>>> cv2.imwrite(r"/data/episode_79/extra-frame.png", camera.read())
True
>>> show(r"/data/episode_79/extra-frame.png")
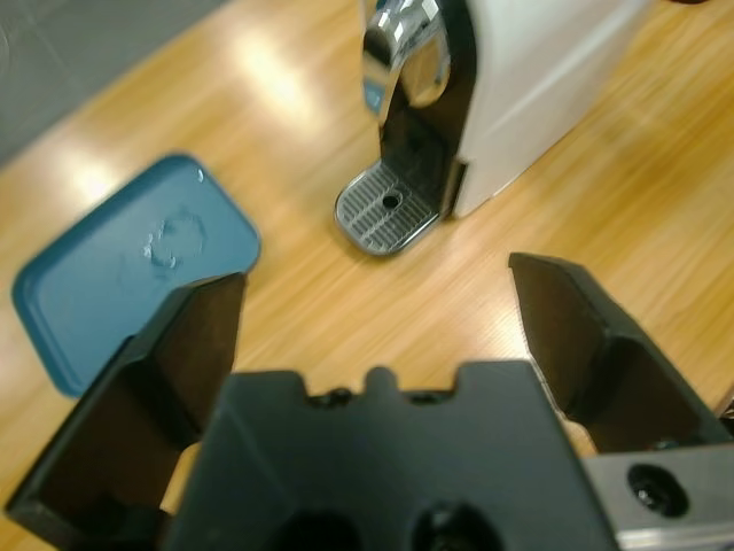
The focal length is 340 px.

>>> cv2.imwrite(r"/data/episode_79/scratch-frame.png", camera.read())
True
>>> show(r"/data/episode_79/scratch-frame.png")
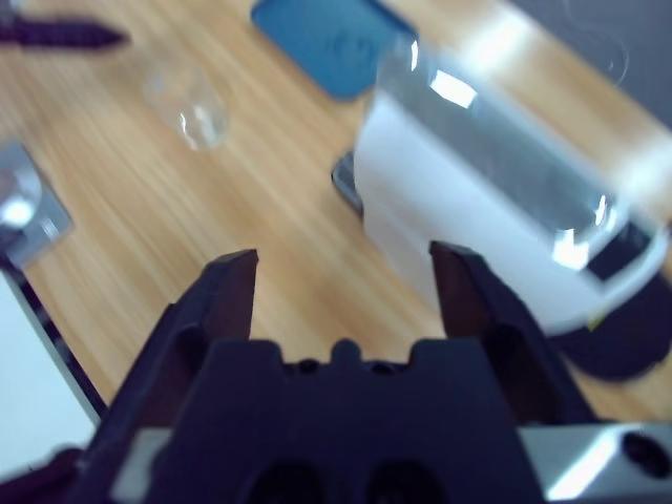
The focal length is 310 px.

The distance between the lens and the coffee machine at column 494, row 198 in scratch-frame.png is 19 cm.
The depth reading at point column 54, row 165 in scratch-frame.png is 45 cm.
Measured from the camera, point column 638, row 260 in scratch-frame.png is 17 cm away.
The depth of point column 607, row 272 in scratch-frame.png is 17 cm.
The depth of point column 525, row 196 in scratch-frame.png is 18 cm.
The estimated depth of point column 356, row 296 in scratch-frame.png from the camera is 39 cm.
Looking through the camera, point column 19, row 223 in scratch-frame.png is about 42 cm away.
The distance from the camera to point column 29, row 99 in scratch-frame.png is 48 cm.
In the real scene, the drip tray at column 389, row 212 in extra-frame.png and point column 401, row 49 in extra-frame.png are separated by 16 cm, point to point.
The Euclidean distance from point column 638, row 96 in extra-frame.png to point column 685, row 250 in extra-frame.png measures 18 cm.
